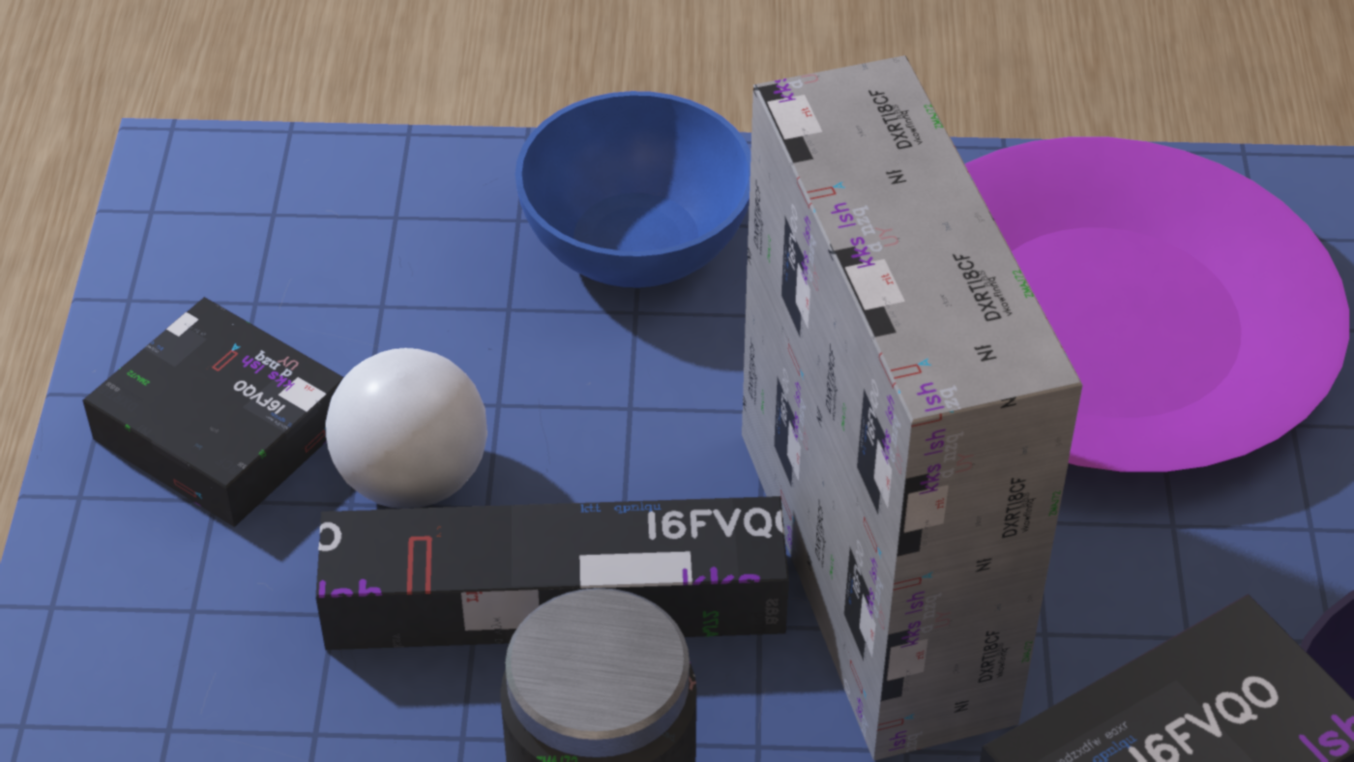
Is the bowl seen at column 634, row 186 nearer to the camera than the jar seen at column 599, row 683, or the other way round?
the jar

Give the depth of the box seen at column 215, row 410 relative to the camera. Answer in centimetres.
approximately 102.9 centimeters

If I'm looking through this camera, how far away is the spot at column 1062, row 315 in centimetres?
approximately 109.9 centimeters

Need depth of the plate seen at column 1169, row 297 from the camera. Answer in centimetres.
approximately 110.7 centimeters

